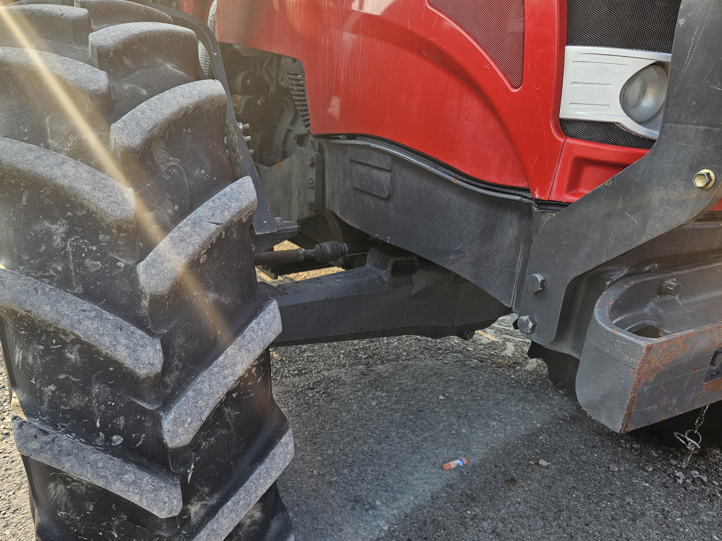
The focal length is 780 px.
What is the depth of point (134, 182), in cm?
155.5
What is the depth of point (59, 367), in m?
1.501
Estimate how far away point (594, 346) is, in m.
1.633
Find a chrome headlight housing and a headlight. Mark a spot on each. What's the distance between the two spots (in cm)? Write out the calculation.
Chrome headlight housing: at (615, 87), depth ≈ 158.4 cm
Headlight: at (645, 93), depth ≈ 158.6 cm
Difference across the image ≈ 6.2 cm
Depth difference = 158.6 − 158.4 = 0.2 cm
Straight-line distance = √(difference across the image² + depth difference²) = √(6.2² + 0.2²) = 6.2 cm
